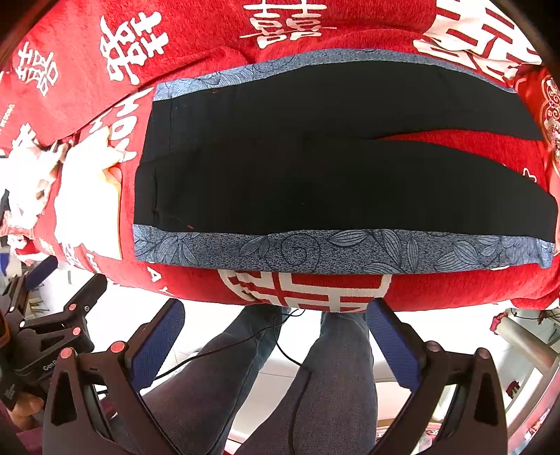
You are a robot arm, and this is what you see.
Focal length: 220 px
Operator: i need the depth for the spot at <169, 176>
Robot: 309 millimeters.
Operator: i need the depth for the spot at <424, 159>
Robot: 221 millimeters.
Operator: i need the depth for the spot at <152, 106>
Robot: 327 millimeters.
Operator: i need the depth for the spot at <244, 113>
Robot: 299 millimeters.
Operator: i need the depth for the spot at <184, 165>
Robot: 304 millimeters.
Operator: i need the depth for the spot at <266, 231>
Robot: 283 millimeters.
